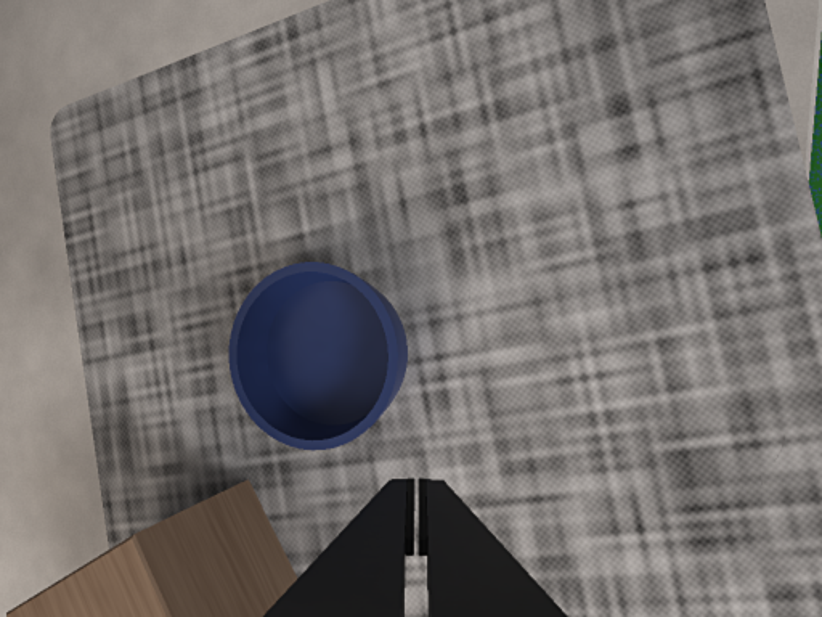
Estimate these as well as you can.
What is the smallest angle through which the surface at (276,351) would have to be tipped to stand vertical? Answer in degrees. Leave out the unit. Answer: 90
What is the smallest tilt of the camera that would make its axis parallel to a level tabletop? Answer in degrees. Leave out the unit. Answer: 72
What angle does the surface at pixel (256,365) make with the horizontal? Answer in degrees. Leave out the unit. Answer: 81
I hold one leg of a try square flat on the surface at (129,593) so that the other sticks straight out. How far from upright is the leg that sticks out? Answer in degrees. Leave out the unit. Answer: 0
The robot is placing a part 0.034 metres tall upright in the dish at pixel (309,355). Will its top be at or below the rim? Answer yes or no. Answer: no
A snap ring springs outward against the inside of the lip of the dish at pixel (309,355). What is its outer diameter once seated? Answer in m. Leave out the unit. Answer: 0.061
